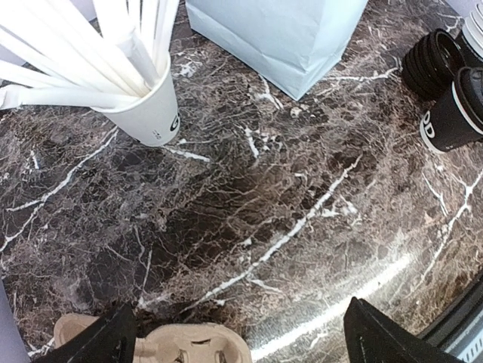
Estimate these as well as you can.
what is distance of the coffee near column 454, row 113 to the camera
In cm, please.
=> 21.6 cm
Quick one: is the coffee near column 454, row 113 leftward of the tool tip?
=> nope
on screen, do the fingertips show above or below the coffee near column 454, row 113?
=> below
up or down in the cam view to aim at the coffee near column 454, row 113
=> up
